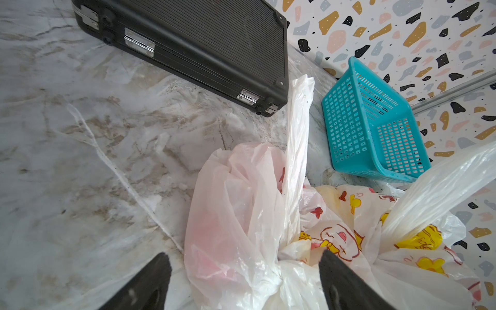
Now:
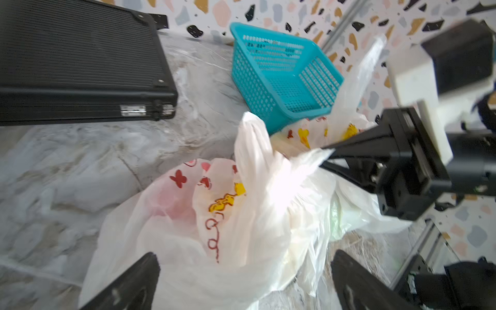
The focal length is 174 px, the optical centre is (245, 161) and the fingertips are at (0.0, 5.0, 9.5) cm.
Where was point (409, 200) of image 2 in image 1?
out of view
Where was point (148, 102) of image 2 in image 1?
[263, 96]
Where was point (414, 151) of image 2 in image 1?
out of view
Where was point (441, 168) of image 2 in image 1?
out of view
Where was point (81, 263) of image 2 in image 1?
[168, 210]
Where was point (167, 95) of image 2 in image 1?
[281, 98]
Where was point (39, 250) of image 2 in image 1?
[145, 182]
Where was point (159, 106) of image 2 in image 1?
[269, 104]
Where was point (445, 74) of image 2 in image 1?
out of view
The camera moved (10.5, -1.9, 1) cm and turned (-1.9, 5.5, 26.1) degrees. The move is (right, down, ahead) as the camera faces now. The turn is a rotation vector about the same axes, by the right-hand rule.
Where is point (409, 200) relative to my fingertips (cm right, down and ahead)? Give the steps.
Match in image 1: out of view, so can't triangulate
Depth by eye: about 15.7 cm
Right of the camera: about 14.9 cm
Down from the camera: about 3.3 cm
From the fingertips = (right, down, depth) - fingertips = (14.9, 3.3, 15.7) - (0.0, 5.0, 9.5) = (14.9, -1.7, 6.2) cm
Is that point where the fingertips would close? no
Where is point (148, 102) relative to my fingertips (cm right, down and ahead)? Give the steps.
Match in image 1: (263, 96)
Lens distortion: small
With the camera's turn undone = (263, 96) rotated by (1.9, -5.5, -26.1) degrees = (215, 92)
Disparity in x = 215 - 148 = 67 px
Pixels from centre = 215 - 245 = -30 px
Depth = (focal length * move right - pixels from centre * move ahead) / disparity = (174 * 10.5 - (-30) * 1) / 67 = (1827 - (-30)) / 67 = 1857 / 67 = 27.7 cm
Right of the camera: about -15.4 cm
Down from the camera: about -8.8 cm
From the fingertips = (right, down, depth) - fingertips = (-15.4, -8.8, 27.7) - (0.0, 5.0, 9.5) = (-15.4, -13.8, 18.2) cm
Is that point where the fingertips would close? no
